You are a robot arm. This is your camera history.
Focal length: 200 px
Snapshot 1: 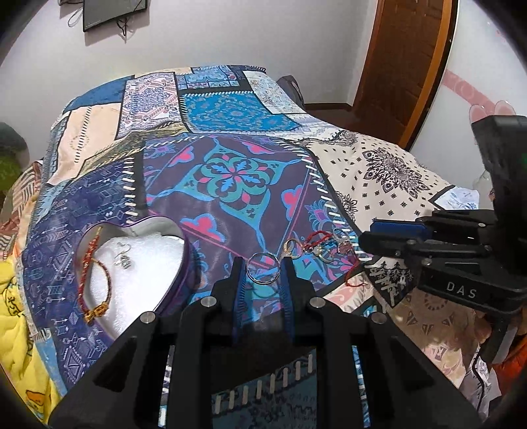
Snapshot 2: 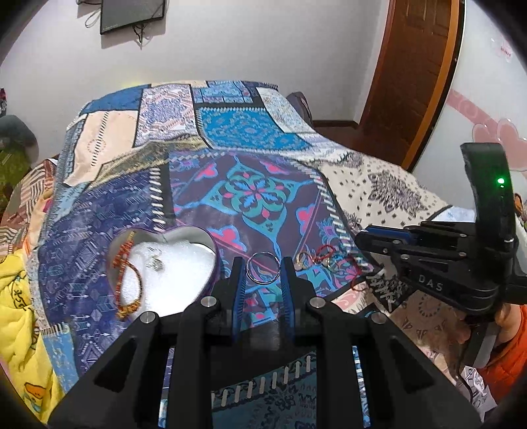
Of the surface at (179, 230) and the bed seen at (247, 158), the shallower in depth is the surface at (179, 230).
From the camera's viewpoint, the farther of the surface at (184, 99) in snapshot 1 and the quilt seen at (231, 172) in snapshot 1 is the surface at (184, 99) in snapshot 1.
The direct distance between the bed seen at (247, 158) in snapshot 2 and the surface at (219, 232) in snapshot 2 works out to 0.13m.
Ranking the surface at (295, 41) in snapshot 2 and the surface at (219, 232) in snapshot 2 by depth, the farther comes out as the surface at (295, 41) in snapshot 2.
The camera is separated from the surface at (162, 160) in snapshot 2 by 0.25m.
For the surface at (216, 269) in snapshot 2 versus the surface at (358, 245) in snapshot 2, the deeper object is the surface at (358, 245) in snapshot 2.
